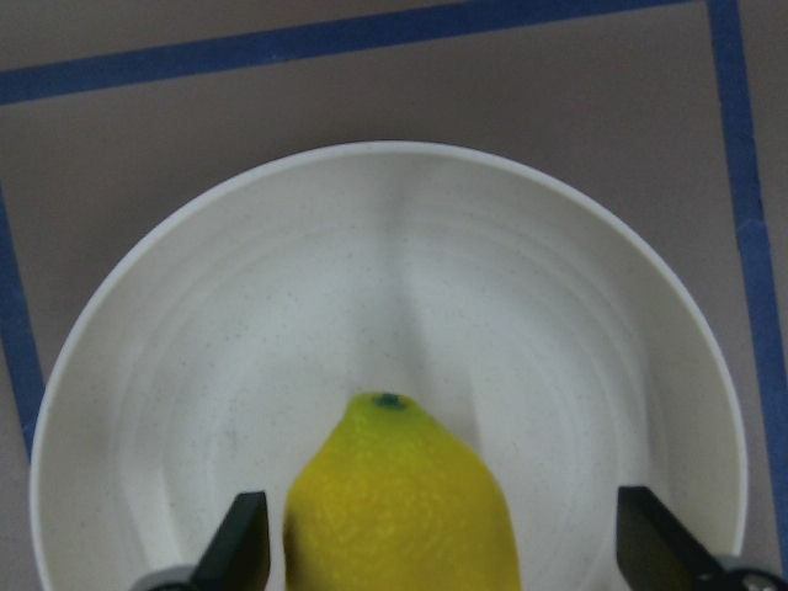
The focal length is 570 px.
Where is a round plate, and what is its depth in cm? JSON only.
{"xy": [445, 276], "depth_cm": 17.5}
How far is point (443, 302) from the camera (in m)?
0.176
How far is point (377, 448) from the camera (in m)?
0.131
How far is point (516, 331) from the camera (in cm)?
17.7
